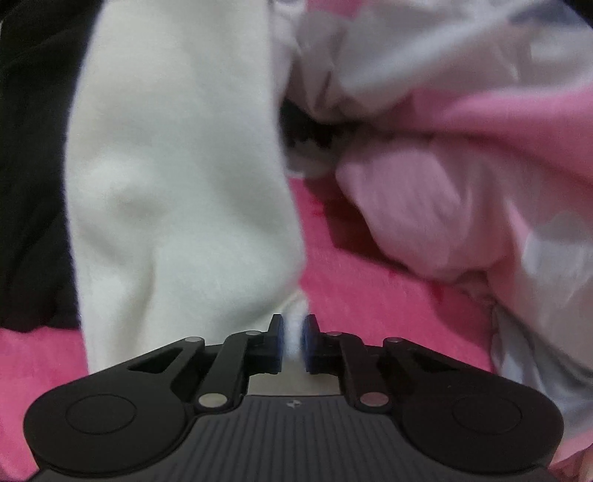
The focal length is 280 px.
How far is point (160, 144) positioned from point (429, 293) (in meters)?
0.187

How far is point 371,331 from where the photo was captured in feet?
0.509

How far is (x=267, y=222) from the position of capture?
0.139 metres

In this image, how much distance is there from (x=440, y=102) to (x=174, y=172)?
142mm

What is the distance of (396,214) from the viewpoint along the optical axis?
150 mm

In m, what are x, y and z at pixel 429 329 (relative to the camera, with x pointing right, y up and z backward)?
(0.085, -0.047, -0.157)

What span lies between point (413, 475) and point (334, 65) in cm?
18.8

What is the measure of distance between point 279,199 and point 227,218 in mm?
28

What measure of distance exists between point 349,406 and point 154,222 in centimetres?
12.8

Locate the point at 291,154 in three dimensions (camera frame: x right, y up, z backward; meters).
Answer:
(-0.003, 0.092, -0.242)

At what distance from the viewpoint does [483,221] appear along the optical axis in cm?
11.6

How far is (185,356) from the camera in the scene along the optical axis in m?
0.076

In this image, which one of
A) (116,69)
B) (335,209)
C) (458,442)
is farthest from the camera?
(335,209)

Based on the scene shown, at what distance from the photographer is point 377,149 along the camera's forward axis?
147mm

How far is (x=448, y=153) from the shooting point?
4.58 inches

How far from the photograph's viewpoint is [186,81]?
0.382ft

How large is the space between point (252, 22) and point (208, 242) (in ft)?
0.414

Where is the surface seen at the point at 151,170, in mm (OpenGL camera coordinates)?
(-76, 44, -128)

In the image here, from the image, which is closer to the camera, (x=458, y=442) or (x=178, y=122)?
(x=458, y=442)

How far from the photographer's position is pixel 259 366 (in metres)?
0.089

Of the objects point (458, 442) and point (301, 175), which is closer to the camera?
point (458, 442)

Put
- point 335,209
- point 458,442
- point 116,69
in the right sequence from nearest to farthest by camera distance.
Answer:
point 458,442, point 116,69, point 335,209
